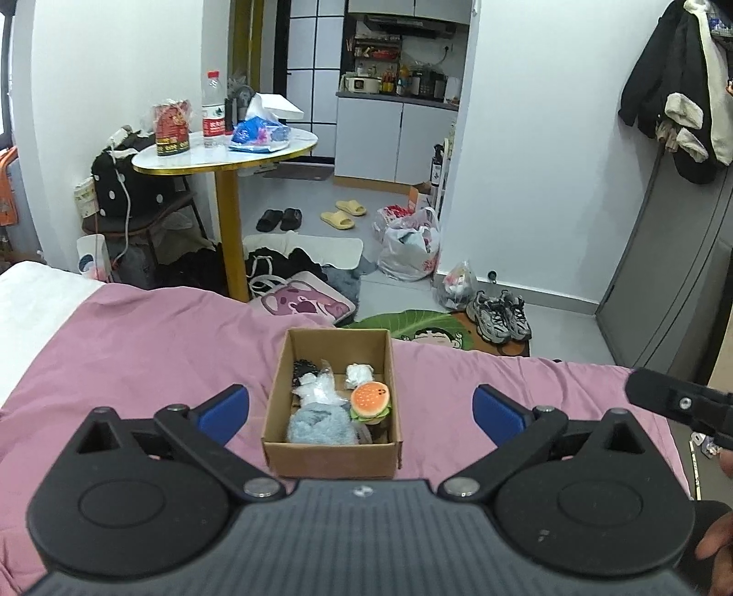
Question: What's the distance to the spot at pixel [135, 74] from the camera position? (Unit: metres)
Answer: Roughly 1.01 m from the viewpoint.

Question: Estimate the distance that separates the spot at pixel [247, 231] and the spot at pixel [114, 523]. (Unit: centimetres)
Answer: Close to 197 cm.

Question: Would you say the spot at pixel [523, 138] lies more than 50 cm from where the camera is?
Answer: yep

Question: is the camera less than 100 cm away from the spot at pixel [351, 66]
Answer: nope

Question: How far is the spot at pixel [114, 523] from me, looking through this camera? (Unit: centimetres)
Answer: The spot at pixel [114, 523] sits about 4 cm away.

